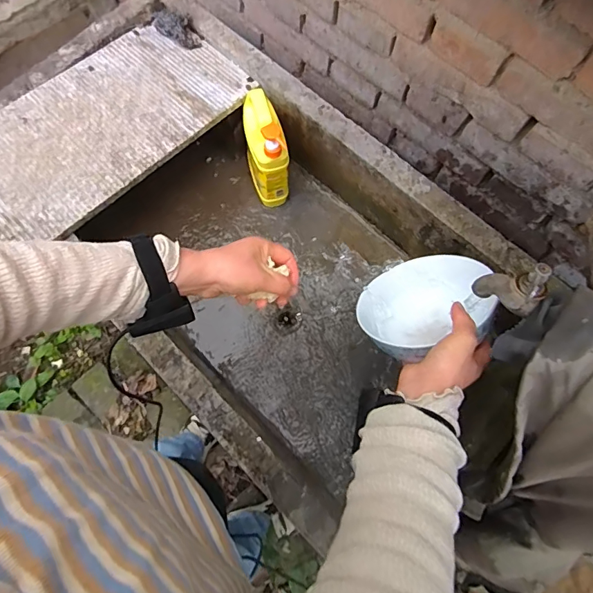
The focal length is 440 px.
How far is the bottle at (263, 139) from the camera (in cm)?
88.4
